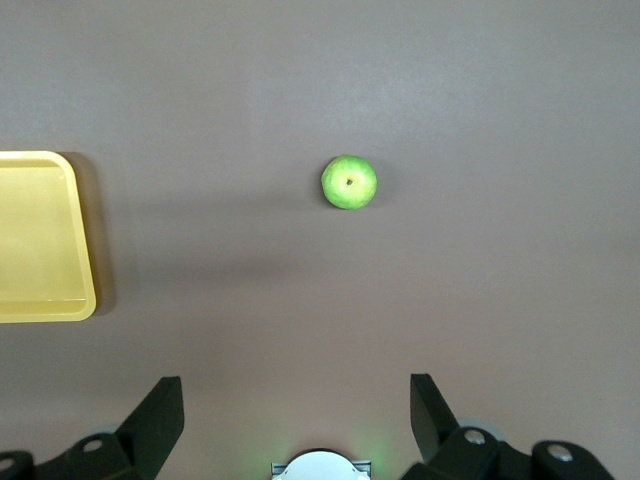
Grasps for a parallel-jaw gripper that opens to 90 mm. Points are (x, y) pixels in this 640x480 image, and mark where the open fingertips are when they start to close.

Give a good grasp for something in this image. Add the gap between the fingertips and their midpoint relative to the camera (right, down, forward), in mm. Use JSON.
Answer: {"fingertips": [[322, 200], [374, 162]], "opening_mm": 90, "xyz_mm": [37, -86, 554]}

